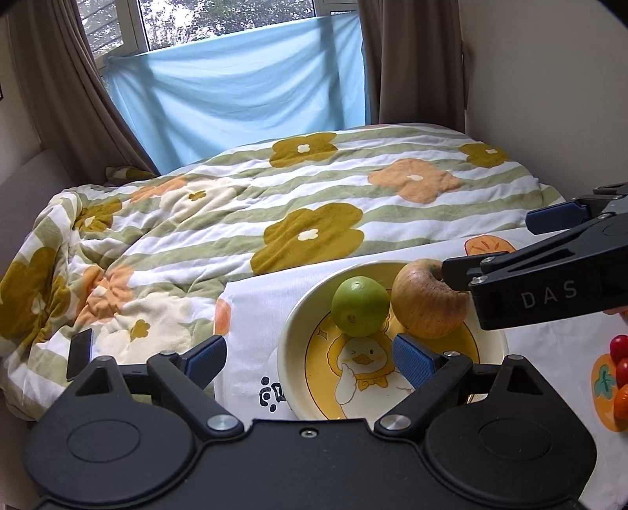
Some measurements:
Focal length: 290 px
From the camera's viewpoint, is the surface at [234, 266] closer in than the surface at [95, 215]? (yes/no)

Yes

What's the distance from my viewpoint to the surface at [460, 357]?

Roughly 3.7 inches.

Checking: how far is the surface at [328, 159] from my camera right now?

I'd say 39.0 inches.

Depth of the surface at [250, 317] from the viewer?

Roughly 12.3 inches.

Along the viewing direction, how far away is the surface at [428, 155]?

The depth is 36.9 inches.

